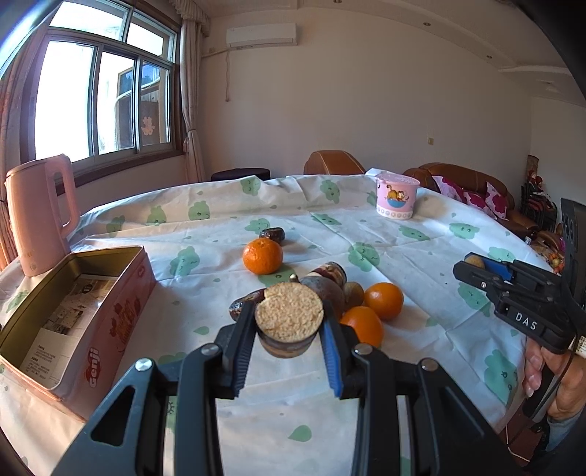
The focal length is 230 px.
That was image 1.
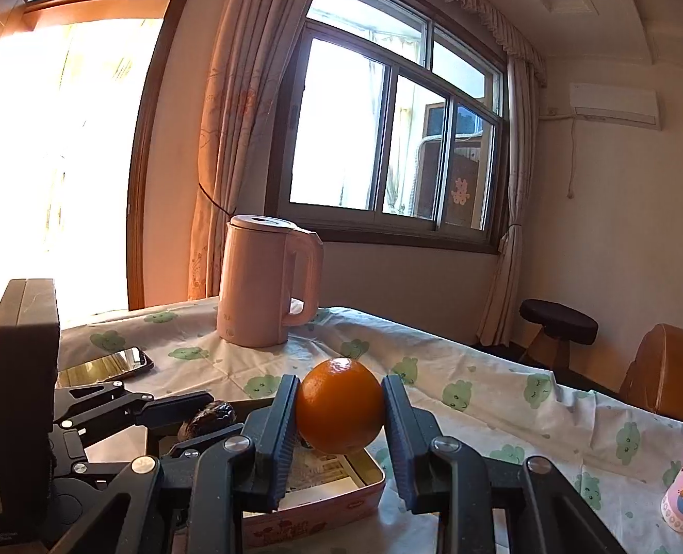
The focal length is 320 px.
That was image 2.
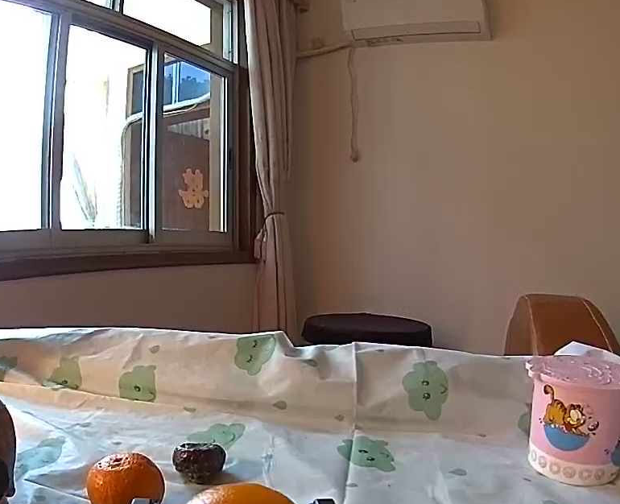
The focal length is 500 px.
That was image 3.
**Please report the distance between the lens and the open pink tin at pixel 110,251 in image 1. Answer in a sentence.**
The open pink tin at pixel 110,251 in image 1 is at a depth of 221 millimetres.

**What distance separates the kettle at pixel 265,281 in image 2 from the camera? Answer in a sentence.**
The distance from the camera to the kettle at pixel 265,281 in image 2 is 517 millimetres.

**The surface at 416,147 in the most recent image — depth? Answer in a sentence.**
The camera sees the surface at 416,147 in the most recent image at a depth of 2581 millimetres.

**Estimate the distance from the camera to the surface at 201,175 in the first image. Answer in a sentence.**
In camera coordinates, the surface at 201,175 in the first image has a depth of 2229 millimetres.

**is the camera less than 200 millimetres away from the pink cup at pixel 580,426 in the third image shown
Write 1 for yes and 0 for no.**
0

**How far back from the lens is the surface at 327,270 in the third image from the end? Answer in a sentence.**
Looking through the camera, the surface at 327,270 in the third image from the end is about 209 millimetres away.

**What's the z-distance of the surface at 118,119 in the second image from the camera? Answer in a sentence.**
The surface at 118,119 in the second image has a depth from the camera of 846 millimetres.

